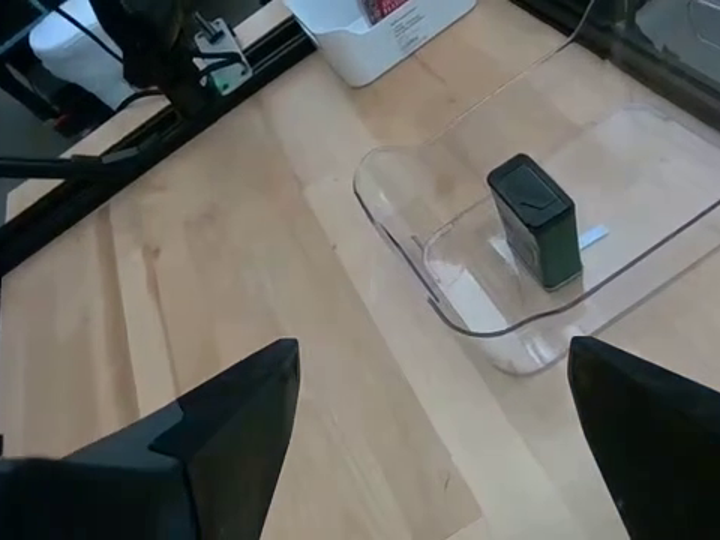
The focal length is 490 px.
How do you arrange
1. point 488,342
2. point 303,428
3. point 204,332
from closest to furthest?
point 488,342, point 303,428, point 204,332

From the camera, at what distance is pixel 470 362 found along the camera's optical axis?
1.144 ft

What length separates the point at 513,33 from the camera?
495mm

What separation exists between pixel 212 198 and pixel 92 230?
198mm

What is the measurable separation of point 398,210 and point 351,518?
0.839 ft

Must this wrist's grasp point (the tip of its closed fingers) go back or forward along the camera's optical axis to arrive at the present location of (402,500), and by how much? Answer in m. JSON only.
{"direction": "forward", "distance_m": 0.214}

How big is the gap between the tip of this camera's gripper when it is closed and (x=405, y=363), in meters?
0.27

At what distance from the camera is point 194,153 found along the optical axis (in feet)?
2.10

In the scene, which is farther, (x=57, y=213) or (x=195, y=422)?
(x=57, y=213)

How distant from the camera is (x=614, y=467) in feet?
0.28

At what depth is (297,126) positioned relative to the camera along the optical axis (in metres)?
0.57

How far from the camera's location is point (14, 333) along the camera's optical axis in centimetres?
61.3

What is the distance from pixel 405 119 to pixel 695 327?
0.33 meters

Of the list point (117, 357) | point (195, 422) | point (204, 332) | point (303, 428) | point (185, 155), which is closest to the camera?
point (195, 422)

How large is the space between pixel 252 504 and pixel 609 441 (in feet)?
0.21

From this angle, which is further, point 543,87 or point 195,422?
point 543,87

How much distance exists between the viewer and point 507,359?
1.107 feet

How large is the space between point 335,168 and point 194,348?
0.747 feet

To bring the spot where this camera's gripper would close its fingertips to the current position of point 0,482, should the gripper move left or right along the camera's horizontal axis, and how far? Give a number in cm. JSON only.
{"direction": "left", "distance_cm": 4.3}

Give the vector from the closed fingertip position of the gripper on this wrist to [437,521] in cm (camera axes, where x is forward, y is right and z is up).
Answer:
(19.9, 3.3, -14.3)

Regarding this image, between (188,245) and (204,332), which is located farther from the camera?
(188,245)

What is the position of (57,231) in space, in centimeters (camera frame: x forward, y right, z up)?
(68.3, -41.2, 5.2)

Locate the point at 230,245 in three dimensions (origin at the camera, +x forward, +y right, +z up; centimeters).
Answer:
(52.1, -13.6, 2.6)

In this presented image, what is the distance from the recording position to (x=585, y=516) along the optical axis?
10.77 inches

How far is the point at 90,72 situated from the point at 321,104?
1.94 meters

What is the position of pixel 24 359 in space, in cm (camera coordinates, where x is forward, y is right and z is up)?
(57.8, -38.7, -10.3)

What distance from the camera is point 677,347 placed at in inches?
11.59
